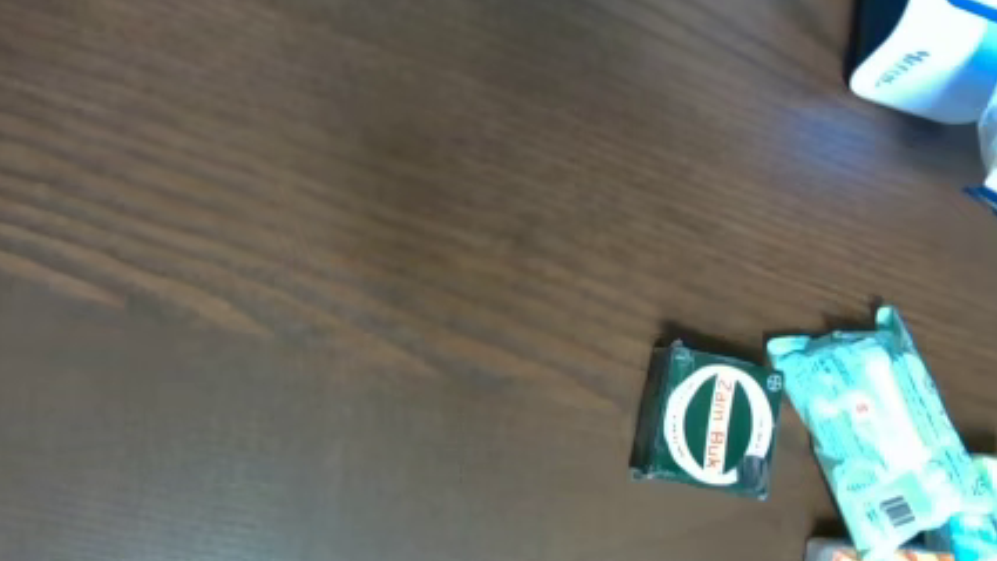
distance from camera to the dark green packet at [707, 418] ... 357 mm
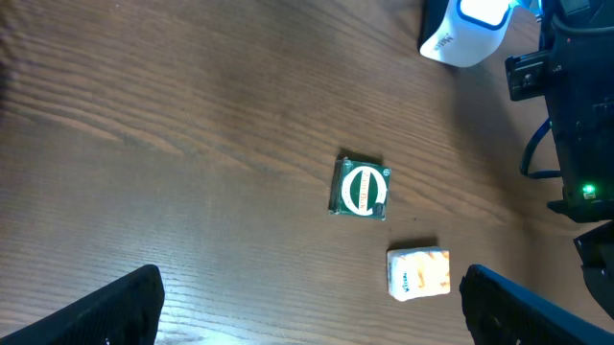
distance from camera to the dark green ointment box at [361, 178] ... 359 mm
